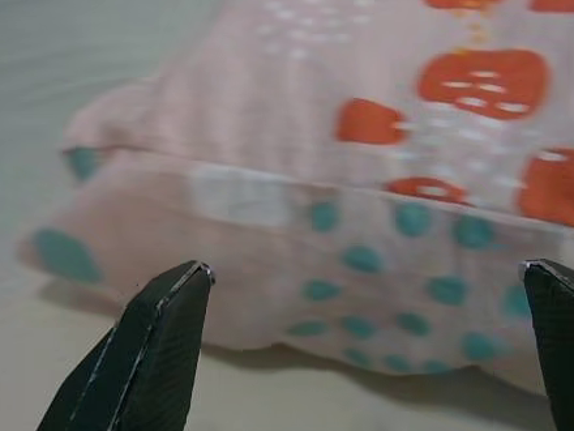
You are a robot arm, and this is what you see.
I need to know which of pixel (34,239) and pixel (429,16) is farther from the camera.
Pixel (34,239)
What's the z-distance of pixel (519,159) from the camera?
17.4 cm
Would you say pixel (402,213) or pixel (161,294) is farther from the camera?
Pixel (402,213)
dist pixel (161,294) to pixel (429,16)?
18.0 cm
